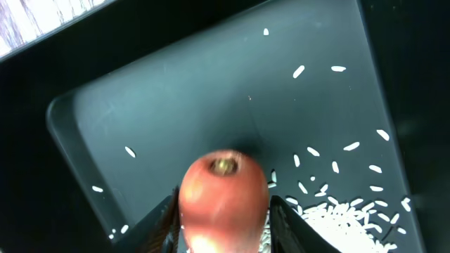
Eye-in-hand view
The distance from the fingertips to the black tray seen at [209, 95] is 2 inches.
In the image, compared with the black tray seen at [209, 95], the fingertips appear lower.
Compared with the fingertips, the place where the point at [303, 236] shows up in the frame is lower.
